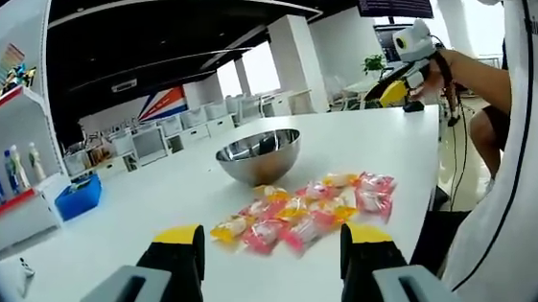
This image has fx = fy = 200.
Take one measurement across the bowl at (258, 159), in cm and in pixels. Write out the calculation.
Physical size ≈ 15.6 cm
Edges: (224, 170), (298, 148)
Size in pixels = sqrt((298 - 224)^2 + (170 - 148)^2) = 77 px
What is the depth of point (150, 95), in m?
5.467
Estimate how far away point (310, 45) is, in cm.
442.4
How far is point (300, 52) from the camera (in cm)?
423.3
